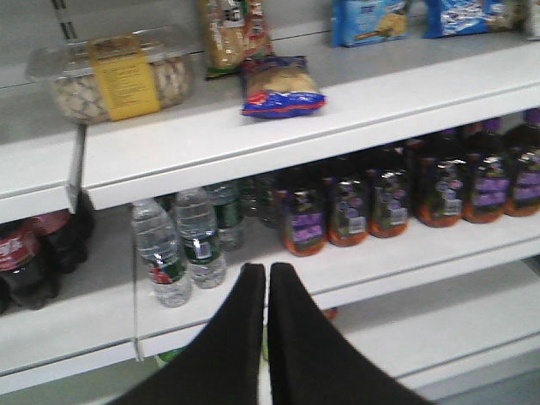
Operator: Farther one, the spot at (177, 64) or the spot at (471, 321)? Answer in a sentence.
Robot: For the spot at (177, 64) versus the spot at (471, 321), the deeper object is the spot at (471, 321).
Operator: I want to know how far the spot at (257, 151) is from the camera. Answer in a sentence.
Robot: The estimated depth of the spot at (257, 151) from the camera is 51.3 centimeters.
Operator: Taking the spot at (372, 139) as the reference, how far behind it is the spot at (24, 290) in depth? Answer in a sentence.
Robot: In this image, the spot at (24, 290) is behind the spot at (372, 139) by roughly 14.6 centimeters.
